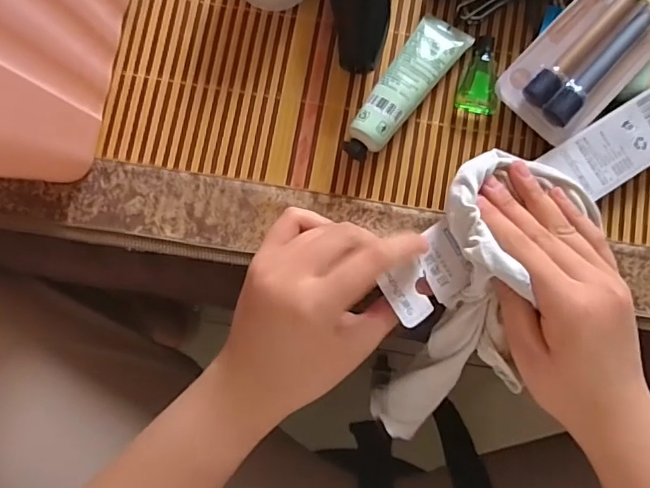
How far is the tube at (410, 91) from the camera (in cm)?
32.9
